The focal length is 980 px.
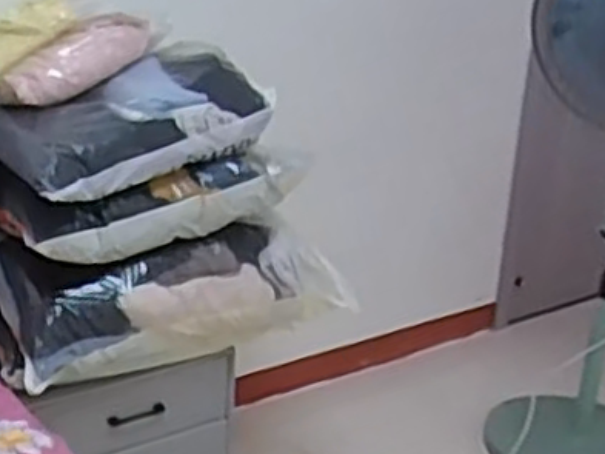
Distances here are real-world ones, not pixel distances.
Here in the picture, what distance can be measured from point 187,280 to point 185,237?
0.08 meters

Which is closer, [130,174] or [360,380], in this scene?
[130,174]

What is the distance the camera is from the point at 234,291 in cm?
186.1

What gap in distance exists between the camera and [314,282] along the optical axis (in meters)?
1.93

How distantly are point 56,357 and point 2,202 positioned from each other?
303 millimetres

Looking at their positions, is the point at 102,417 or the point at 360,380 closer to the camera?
the point at 102,417

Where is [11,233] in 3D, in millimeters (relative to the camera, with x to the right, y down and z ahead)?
(-524, 12, 1718)

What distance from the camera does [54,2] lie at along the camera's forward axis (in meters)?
1.69

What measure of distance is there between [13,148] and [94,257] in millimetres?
235

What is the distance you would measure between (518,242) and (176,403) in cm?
135.0

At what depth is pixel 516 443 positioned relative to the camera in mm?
2397

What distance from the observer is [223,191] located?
1.80 m

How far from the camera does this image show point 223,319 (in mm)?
1866

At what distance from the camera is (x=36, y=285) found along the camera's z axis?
5.491ft

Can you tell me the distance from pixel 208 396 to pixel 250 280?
0.26 meters

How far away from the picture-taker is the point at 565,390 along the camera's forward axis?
2.48 meters

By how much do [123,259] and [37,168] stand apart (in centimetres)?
26.4

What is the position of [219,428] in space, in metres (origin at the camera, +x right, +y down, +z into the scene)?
(-0.171, 0.408, 1.998)

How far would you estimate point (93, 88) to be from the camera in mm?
1702

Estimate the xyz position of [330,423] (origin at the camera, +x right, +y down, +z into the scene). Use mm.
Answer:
(56, 458, 2354)
